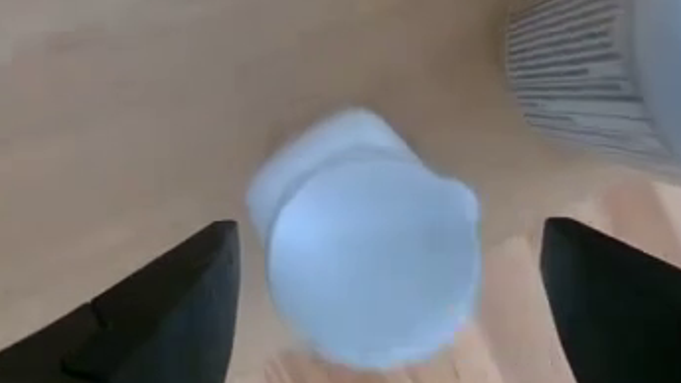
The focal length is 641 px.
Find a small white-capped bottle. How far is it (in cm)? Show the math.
Pixel: (368, 253)
Endpoints: (294, 333), (428, 164)
Size in pixels = sqrt((428 - 294)**2 + (333 - 164)**2) = 216 px
True size ~ 3.8 cm
Distance = focal length * true size / size in pixels = 641 * 3.8 / 216 = 11.3 cm
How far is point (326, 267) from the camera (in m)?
0.11
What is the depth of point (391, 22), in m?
0.19
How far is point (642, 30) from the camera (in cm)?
10.9
